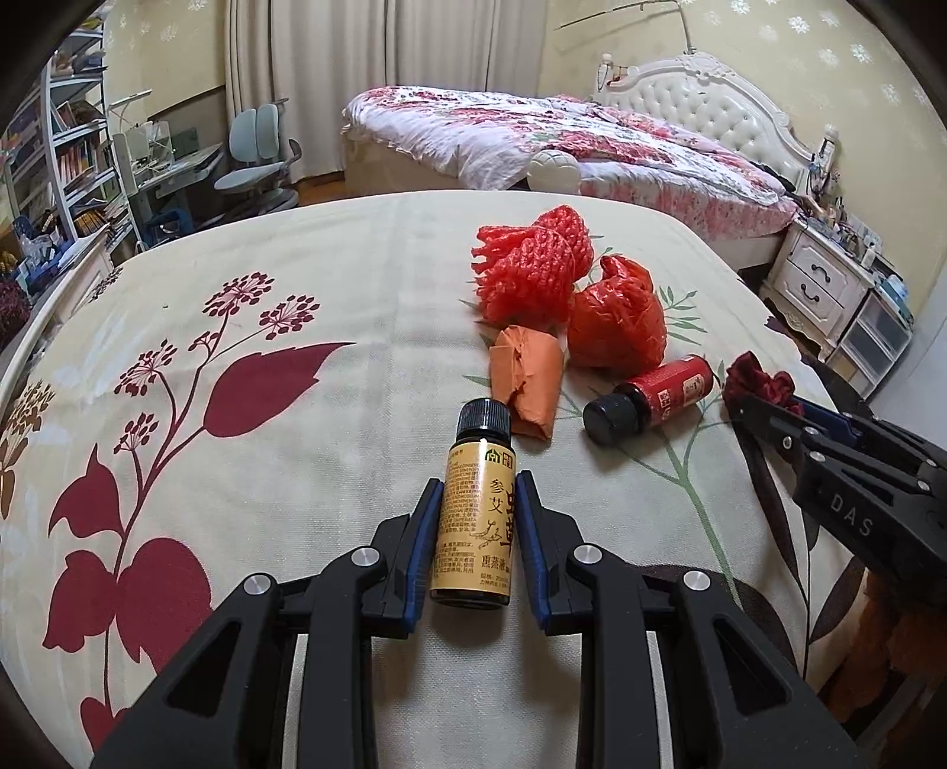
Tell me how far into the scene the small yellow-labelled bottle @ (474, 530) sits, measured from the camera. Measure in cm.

9.7 centimetres

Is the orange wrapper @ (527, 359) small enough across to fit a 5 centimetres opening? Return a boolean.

true

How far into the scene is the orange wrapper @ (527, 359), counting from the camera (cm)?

15.1 centimetres

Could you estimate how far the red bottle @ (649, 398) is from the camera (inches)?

5.3 inches

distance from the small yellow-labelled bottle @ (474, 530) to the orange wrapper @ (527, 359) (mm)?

79 millimetres

